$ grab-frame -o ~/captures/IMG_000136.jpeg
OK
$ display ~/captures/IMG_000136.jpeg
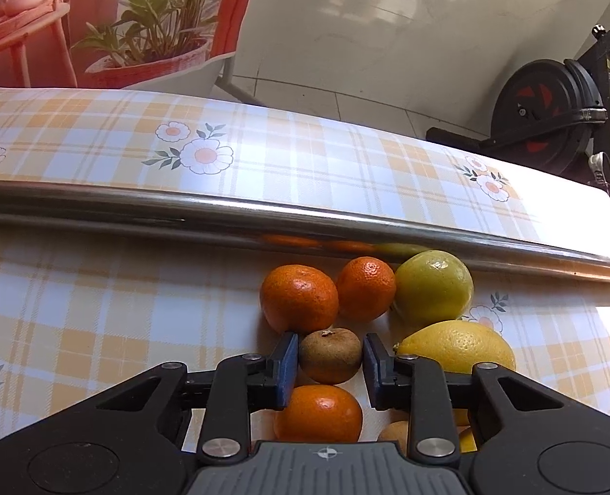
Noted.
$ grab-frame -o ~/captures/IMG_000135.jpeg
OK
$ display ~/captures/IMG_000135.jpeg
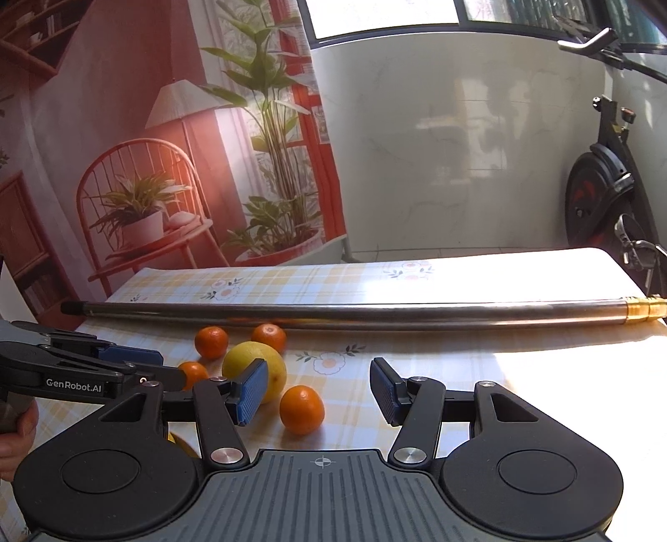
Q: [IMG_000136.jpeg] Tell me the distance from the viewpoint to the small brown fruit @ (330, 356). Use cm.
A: Approximately 14.0 cm.
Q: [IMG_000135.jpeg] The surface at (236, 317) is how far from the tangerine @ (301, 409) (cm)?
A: Around 17.0 cm.
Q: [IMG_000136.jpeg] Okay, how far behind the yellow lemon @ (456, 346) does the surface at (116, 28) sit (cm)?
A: The gap is 45.2 cm.
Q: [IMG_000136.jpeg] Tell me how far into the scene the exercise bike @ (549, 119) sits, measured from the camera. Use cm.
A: It's 89.5 cm away.
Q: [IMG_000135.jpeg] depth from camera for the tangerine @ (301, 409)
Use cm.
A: Roughly 22.2 cm from the viewpoint.
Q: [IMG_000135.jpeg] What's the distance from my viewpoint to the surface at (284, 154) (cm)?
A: 98.7 cm, roughly.
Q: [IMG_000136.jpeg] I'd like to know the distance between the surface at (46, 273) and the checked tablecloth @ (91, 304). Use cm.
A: About 3.7 cm, straight-line.
